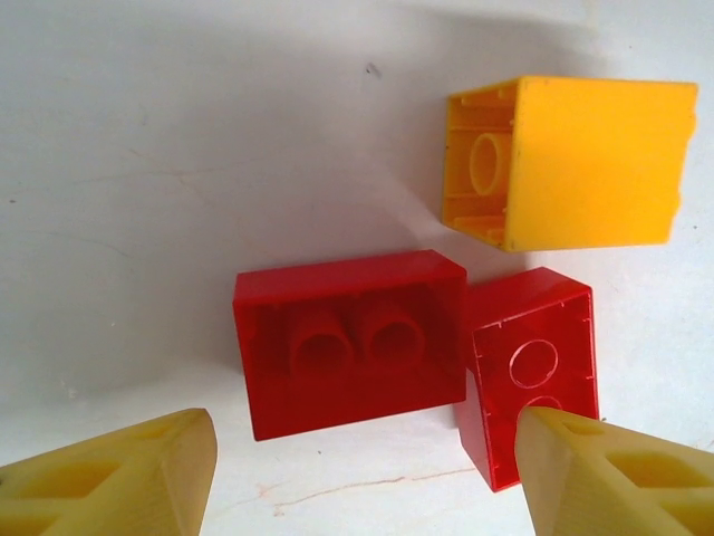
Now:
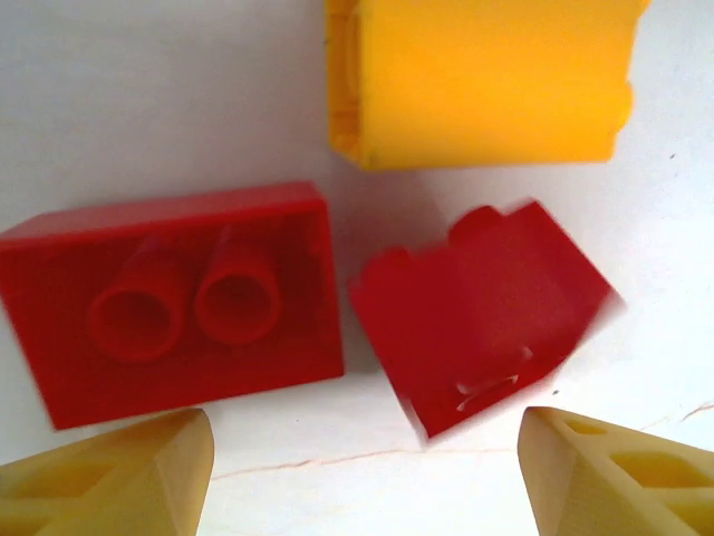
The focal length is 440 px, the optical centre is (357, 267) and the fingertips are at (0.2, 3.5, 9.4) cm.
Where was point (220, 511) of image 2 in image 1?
[329, 522]
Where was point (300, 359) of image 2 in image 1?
[433, 386]
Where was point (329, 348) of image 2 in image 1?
[457, 379]
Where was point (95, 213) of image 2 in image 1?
[280, 275]
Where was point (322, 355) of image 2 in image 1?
[451, 384]
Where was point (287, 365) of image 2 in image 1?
[423, 392]
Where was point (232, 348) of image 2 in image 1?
[384, 377]
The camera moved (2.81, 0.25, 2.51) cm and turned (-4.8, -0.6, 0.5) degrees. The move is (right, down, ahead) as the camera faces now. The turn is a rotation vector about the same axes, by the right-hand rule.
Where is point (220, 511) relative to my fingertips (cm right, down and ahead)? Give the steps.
Match in image 1: (329, 522)
Lens distortion: small
Corrected for the turn = (329, 522) rotated by (4.8, 0.6, -0.5) degrees = (337, 475)
Parallax in x = 337 - 220 = 117 px
Pixels from centre = 337 - 357 = -20 px
Depth = (focal length * move right - pixels from centre * move ahead) / parallax = (440 * 2.81 - (-20) * 2.51) / 117 = (1236.4 - (-50.2)) / 117 = 1286.6 / 117 = 11.0 cm
Right of the camera = (x - centre x) * depth / focal length = (220 - 357) * 11.0 / 440 = -3.4 cm
Down from the camera = (y - centre y) * depth / focal length = (511 - 267) * 11.0 / 440 = 6.1 cm
From the fingertips = (right, down, depth) - fingertips = (-3.4, 6.1, 11.0) - (0.2, 3.5, 9.4) = (-3.6, 2.6, 1.6) cm
Between the fingers? no
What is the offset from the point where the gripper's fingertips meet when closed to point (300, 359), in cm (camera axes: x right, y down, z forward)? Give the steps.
Match in image 1: (433, 386)
Lens distortion: small
Corrected for the turn = (433, 386) rotated by (4.8, 0.6, -0.5) degrees = (437, 347)
Parallax in x = 437 - 300 = 137 px
Pixels from centre = 437 - 357 = 80 px
Depth = (focal length * move right - pixels from centre * move ahead) / parallax = (440 * 2.81 - 80 * 2.51) / 137 = (1236.4 - 200.8) / 137 = 1035.6 / 137 = 7.6 cm
Right of the camera = (x - centre x) * depth / focal length = (300 - 357) * 7.6 / 440 = -1.0 cm
Down from the camera = (y - centre y) * depth / focal length = (359 - 267) * 7.6 / 440 = 1.6 cm
From the fingertips = (right, down, depth) - fingertips = (-1.0, 1.6, 7.6) - (0.2, 3.5, 9.4) = (-1.2, -1.9, -1.8) cm
Between the fingers? no
